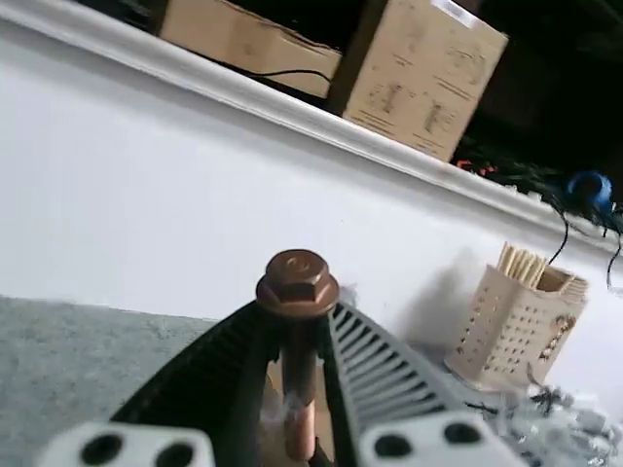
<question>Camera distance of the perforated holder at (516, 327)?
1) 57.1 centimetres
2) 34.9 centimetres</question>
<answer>1)</answer>
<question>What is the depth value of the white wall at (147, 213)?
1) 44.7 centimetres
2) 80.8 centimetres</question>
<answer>1)</answer>
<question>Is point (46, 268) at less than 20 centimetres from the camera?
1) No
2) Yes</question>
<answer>1)</answer>
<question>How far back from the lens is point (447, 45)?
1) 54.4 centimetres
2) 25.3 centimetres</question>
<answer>1)</answer>
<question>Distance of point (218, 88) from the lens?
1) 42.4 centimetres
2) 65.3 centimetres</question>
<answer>1)</answer>
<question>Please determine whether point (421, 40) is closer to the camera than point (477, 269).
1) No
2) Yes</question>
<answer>2)</answer>
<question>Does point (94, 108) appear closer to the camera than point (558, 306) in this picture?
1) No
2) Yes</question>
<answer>2)</answer>
